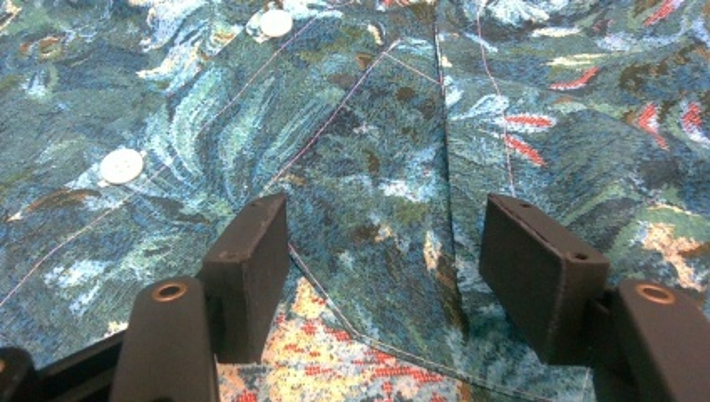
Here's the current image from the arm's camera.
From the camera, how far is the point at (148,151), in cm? Its depth is about 22.8 cm.
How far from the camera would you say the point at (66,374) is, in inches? It's about 2.4 in away.
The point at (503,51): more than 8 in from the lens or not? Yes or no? Yes.
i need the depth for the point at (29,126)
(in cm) Maybe 23.9 cm.
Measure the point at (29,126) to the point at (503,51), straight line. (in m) I get 0.331 m.
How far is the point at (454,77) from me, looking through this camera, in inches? Its depth is about 9.9 in.
